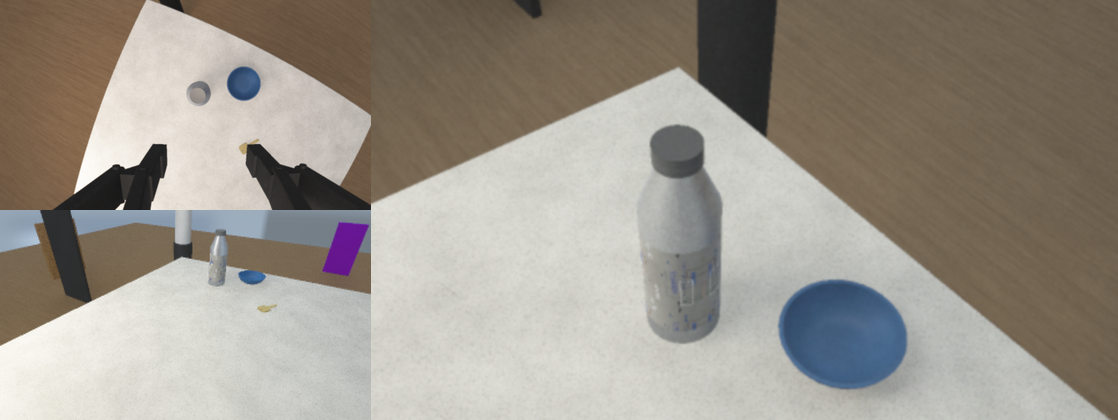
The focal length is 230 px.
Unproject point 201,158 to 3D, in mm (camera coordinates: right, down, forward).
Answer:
(42, 143, 614)

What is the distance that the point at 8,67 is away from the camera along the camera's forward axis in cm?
158.2

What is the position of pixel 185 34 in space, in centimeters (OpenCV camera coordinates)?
(-0.1, -18.2, 58.1)

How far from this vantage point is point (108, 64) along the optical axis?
1.498 meters

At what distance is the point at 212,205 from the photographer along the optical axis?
2.060ft

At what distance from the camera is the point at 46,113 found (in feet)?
5.206

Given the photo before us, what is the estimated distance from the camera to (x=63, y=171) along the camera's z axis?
5.350ft

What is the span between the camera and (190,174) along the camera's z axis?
0.622 metres

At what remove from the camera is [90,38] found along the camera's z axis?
1.489m

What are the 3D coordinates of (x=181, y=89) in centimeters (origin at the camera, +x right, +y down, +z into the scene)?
(-1.0, -4.1, 59.8)

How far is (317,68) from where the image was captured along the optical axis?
1.374 m

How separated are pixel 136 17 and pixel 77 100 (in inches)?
27.92

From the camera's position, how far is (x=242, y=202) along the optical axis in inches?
24.37
